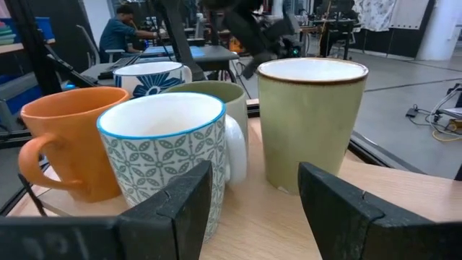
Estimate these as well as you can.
- Which side of the photo is the orange mug located at (61,133) not on, left or right?
(A) right (B) left
- A
- Suppose the patterned mug located at (157,141) is moved to where the orange mug located at (61,133) now sits. Which way does it go in the image, left or right?
(A) right (B) left
- B
- If a marble started at the patterned mug located at (157,141) and rolled straight toward the right edge of the photo, would it cross the photo's centre line?
(A) yes (B) no
- A
